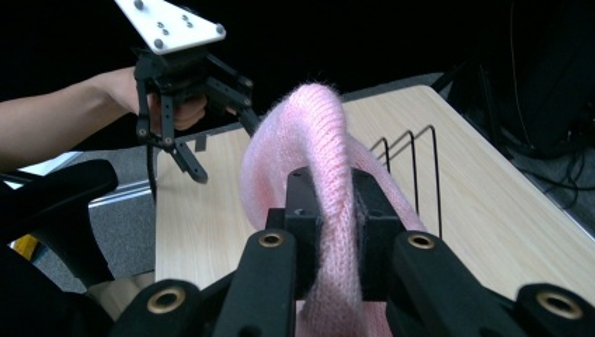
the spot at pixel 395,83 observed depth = 1.626 metres
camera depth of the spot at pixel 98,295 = 0.517 metres
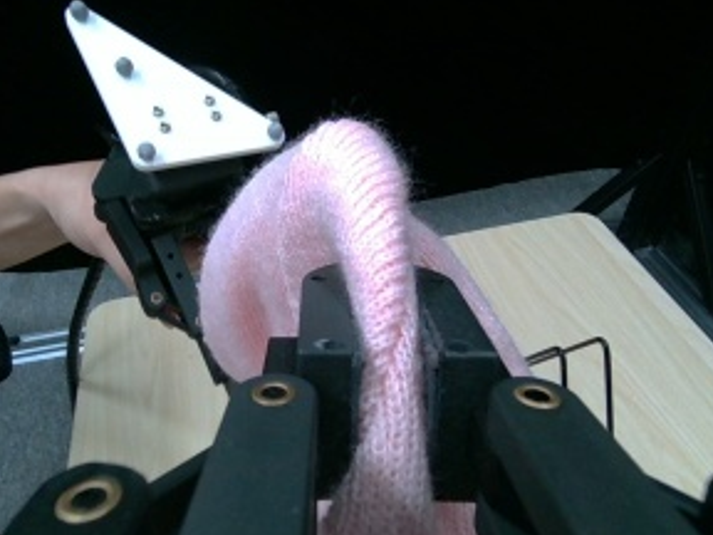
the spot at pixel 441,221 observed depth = 1.560 metres
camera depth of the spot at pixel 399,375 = 0.082 metres
